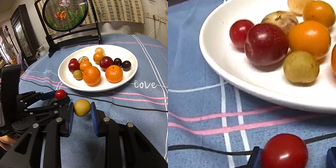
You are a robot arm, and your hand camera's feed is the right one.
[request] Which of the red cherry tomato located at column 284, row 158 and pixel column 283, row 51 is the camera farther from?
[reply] pixel column 283, row 51
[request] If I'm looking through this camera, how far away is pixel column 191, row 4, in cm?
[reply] about 35.3 centimetres
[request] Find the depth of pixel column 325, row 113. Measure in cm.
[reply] about 14.0 centimetres
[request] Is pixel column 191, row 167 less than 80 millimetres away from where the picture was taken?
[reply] nope
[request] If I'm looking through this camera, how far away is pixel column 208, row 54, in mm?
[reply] about 160 millimetres
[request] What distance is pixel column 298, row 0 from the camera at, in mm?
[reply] about 237 millimetres
